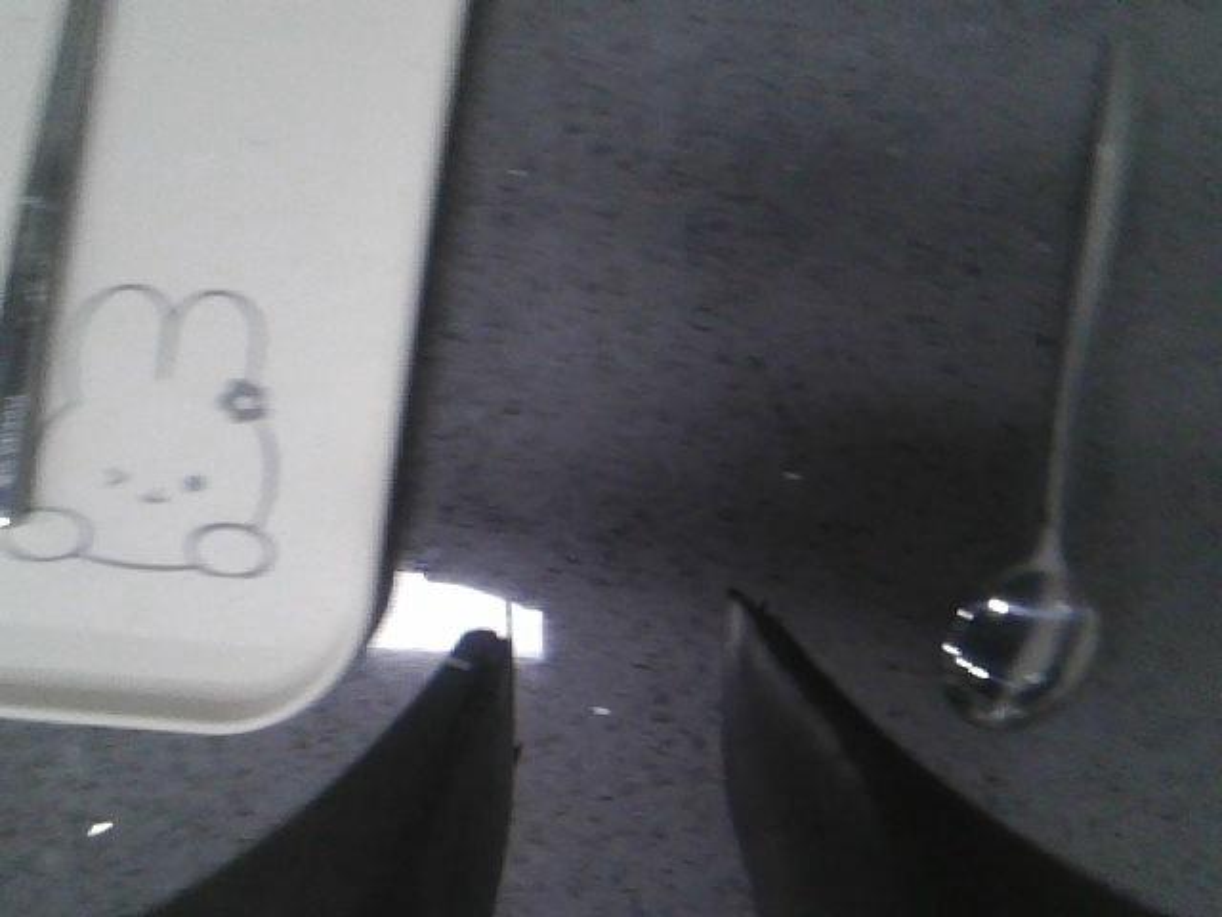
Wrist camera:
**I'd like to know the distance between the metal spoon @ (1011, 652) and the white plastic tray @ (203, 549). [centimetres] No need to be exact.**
Close to 21 cm.

